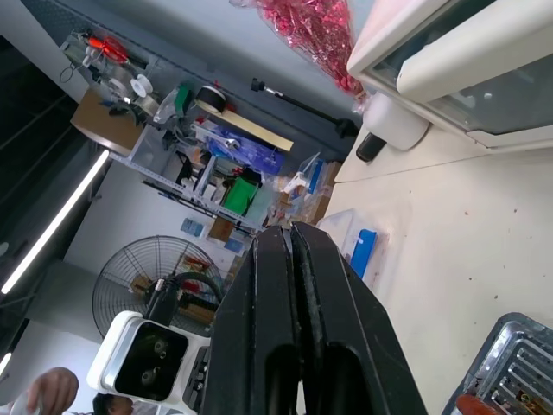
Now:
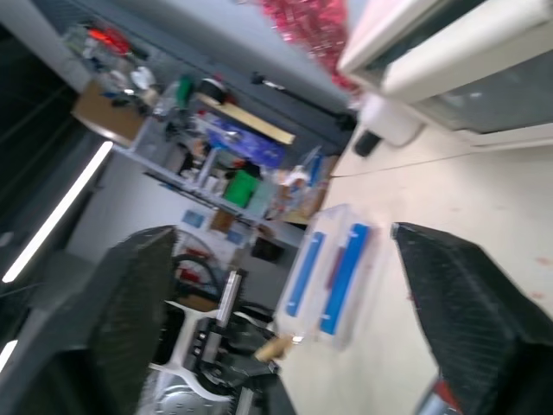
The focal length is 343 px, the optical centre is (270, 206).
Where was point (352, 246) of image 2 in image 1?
[357, 253]
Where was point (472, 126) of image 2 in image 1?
[484, 127]
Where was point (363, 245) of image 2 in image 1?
[371, 251]
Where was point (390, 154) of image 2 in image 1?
[395, 158]
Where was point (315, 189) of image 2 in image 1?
[316, 196]
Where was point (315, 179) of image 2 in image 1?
[316, 185]
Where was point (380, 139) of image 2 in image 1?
[385, 143]
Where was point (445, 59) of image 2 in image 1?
[468, 52]
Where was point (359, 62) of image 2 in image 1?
[367, 62]
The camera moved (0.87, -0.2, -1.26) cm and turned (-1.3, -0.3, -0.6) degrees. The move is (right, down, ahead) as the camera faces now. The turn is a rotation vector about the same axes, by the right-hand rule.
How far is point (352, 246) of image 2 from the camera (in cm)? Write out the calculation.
Match in image 1: (357, 253)
Lens distortion: small
With the camera's turn undone = (357, 253) rotated by (1.3, 0.3, 0.6) degrees = (358, 246)
Disparity in x = 358 - 352 = 6 px, too small to triangulate
Depth by eye: about 46.8 cm
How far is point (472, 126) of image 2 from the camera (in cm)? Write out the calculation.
Match in image 1: (484, 127)
Lens distortion: small
With the camera's turn undone = (484, 127) rotated by (1.3, 0.3, 0.6) degrees = (489, 121)
Disparity in x = 489 - 472 = 17 px
Pixels from centre = 489 - 270 = 219 px
Depth = (focal length * move right - pixels from centre * move ahead) / disparity = (343 * 0.87 - 219 * (-1.26)) / 17 = (298.41 - (-275.94)) / 17 = 574.35 / 17 = 33.8 cm
